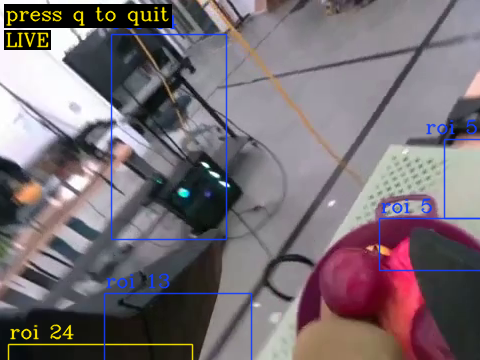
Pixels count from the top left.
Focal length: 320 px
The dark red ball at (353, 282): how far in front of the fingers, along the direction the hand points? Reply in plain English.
Estimated 0.077 m.
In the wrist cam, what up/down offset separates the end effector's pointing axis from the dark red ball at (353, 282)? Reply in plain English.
Should be 0.075 m down.
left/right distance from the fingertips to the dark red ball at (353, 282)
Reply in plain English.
Probably 0.034 m to the right.
